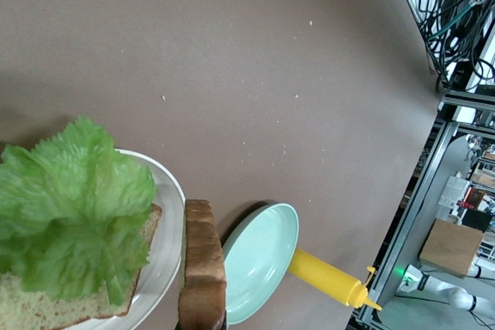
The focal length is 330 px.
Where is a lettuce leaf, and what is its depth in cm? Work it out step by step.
Position in the image: (61, 216)
Endpoints: (49, 296), (68, 123)
Size in pixels = √((68 − 49)² + (296 − 123)²) = 174 px
True size ≈ 11.6 cm
Distance from the camera = focal length × true size / size in pixels = 330 × 11.6 / 174 = 22.0 cm
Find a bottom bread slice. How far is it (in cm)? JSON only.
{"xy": [15, 306], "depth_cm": 24.0}
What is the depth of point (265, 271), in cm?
57.1
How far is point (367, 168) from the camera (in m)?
0.822
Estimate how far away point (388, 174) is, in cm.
101.7
